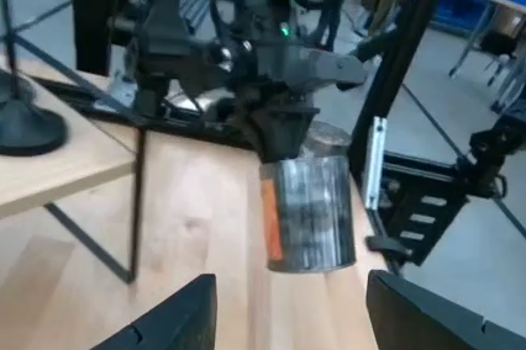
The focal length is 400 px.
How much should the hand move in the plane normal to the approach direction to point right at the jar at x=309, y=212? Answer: 1.3in to the right, 1.9in down
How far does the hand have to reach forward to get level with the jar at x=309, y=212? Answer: Approx. 7.7in
